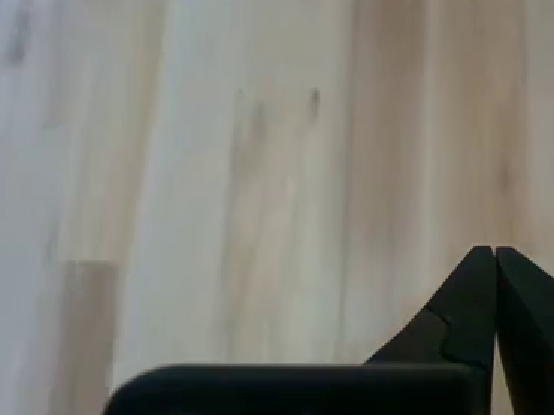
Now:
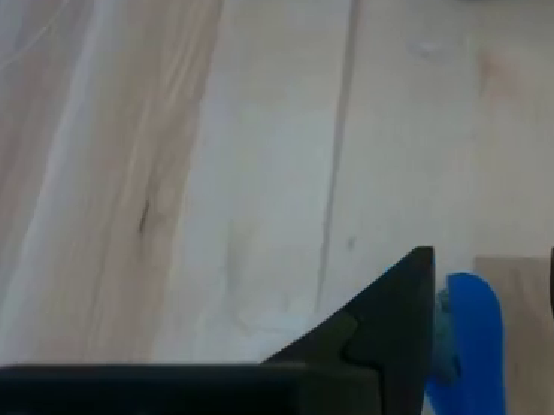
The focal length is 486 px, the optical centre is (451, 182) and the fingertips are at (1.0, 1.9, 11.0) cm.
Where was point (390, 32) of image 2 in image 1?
out of view
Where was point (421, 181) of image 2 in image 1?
out of view
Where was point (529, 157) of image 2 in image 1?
out of view
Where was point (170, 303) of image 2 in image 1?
[536, 237]
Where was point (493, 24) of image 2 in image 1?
out of view
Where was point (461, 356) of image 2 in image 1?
out of view
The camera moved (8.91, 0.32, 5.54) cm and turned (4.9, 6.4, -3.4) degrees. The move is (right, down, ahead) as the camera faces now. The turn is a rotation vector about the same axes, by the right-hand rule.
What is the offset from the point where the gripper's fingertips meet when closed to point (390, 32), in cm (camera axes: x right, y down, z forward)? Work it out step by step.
Same point in image 1: out of view, so can't triangulate
Depth ≈ 16.0 cm
Right of the camera = (x - centre x) × depth / focal length = (390 - 451) × 16.0 / 486 = -2.0 cm
Down from the camera = (y - centre y) × depth / focal length = (32 - 182) × 16.0 / 486 = -4.9 cm
Offset = (right, down, depth) - fingertips = (-2.0, -4.9, 16.0) - (1.0, 1.9, 11.0) = (-3.0, -6.8, 5.0) cm
If I closed now, would that point be between the fingertips? no
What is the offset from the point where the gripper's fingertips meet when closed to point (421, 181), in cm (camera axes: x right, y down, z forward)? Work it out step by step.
Same point in image 1: out of view, so can't triangulate
Depth ≈ 14.5 cm
Right of the camera = (x - centre x) × depth / focal length = (421 - 451) × 14.5 / 486 = -0.9 cm
Down from the camera = (y - centre y) × depth / focal length = (181 - 182) × 14.5 / 486 = 0.0 cm
Offset = (right, down, depth) - fingertips = (-0.9, 0.0, 14.5) - (1.0, 1.9, 11.0) = (-1.9, -1.9, 3.5) cm
If I closed now, would that point be between the fingertips? no
